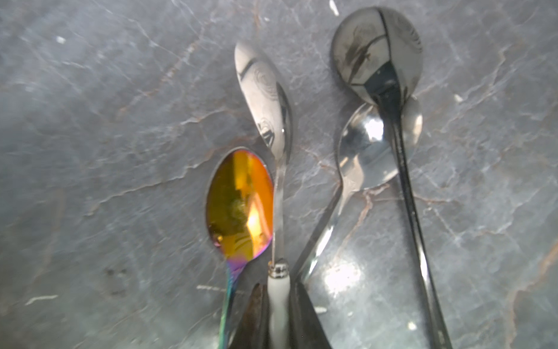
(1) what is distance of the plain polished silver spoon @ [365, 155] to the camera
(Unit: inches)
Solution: 4.1 in or so.
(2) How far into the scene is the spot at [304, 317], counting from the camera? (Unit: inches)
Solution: 2.7 in from the camera.
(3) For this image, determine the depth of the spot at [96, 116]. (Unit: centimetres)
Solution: 10.3 cm, roughly.
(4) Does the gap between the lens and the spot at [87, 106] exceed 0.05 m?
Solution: Yes
